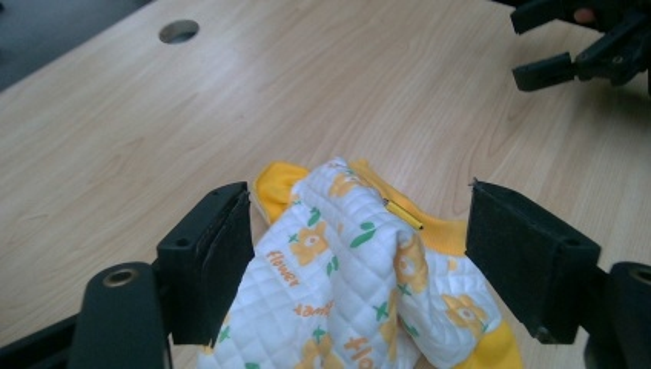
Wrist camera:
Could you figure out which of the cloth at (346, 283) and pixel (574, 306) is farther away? cloth at (346, 283)
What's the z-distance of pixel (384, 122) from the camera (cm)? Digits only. 30.9
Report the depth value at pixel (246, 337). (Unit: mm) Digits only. 165
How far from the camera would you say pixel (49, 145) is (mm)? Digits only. 316
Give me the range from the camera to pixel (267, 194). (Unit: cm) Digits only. 25.4
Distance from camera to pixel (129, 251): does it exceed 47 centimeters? No
